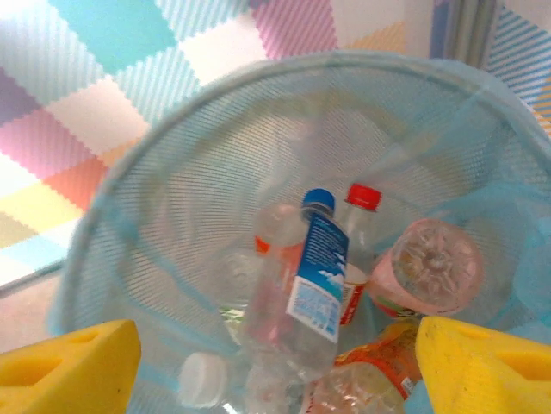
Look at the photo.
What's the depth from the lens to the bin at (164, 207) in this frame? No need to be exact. 26 cm
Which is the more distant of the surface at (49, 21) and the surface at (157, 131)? The surface at (49, 21)
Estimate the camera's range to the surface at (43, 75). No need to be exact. 36 cm
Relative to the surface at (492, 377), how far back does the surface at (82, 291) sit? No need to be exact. 13 cm
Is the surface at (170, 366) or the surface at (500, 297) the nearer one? The surface at (500, 297)
